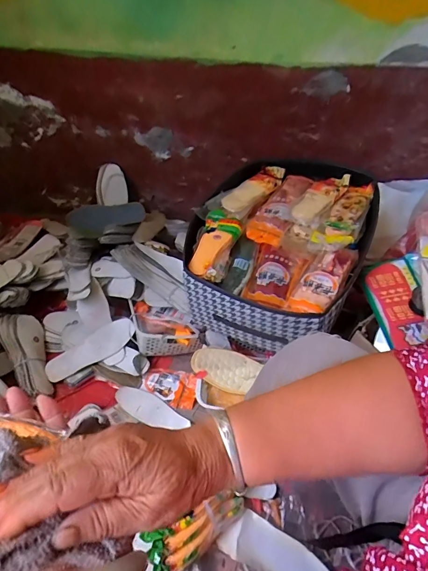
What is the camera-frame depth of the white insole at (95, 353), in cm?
87.2
